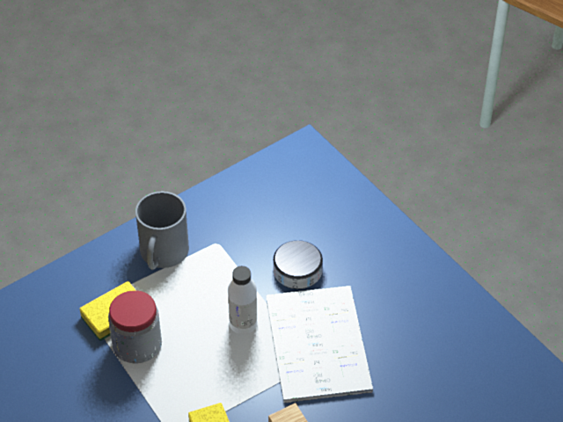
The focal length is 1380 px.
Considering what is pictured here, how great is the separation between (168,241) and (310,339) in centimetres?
29.3

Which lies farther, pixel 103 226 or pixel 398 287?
pixel 103 226

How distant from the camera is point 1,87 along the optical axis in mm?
3708

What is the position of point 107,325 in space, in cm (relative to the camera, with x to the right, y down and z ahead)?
(-28.5, 18.8, 225.9)

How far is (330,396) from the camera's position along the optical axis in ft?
7.22

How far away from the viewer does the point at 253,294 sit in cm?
221.6

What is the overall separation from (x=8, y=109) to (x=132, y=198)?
472mm

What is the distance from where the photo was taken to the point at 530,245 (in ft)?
10.98

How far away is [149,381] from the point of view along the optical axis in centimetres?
221.8

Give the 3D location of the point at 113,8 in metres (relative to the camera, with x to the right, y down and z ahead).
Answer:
(-0.479, -0.577, 3.921)

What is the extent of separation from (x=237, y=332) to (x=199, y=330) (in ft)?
0.21

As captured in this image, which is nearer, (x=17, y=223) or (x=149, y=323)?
(x=149, y=323)

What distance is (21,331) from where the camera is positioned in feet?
7.50

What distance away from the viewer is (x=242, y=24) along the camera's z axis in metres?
3.88

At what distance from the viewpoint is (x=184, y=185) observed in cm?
347.4

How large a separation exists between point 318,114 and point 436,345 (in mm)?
1463

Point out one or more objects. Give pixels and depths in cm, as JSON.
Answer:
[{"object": "mug", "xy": [162, 240], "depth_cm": 231.7}, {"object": "book", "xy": [318, 345], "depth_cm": 225.5}]

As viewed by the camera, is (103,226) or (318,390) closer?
(318,390)
